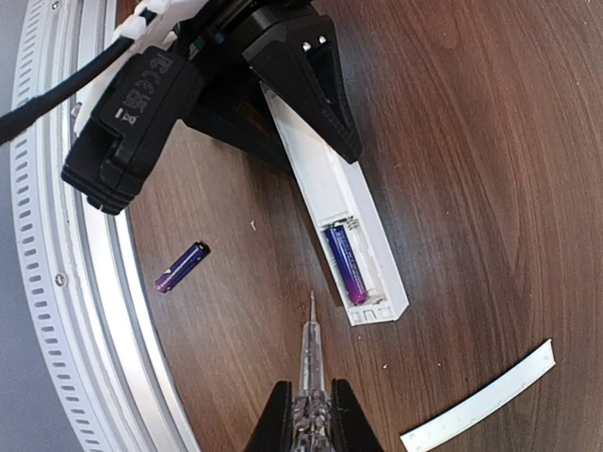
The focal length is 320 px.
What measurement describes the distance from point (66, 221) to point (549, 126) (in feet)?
1.33

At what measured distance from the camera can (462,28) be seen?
0.21 meters

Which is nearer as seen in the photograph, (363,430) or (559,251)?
(363,430)

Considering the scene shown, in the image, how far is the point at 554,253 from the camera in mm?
209

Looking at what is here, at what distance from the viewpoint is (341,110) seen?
15.5 centimetres

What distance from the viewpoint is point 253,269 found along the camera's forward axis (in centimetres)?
20.5

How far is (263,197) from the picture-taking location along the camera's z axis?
206mm

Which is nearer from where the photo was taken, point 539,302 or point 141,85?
point 141,85

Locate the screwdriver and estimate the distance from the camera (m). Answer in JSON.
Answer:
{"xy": [311, 356], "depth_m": 0.103}

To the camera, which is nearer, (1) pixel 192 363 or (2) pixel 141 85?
(2) pixel 141 85

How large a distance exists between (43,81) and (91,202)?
0.24 metres

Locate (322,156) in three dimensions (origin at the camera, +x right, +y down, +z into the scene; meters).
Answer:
(0.008, -0.033, 0.157)

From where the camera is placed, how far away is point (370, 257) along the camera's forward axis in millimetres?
157

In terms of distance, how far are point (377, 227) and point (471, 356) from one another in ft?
0.46

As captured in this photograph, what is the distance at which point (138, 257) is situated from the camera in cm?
20.5

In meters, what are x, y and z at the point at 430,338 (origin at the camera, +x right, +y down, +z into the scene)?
(0.088, 0.081, 0.206)

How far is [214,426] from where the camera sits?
7.97 inches

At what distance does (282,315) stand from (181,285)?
72 mm
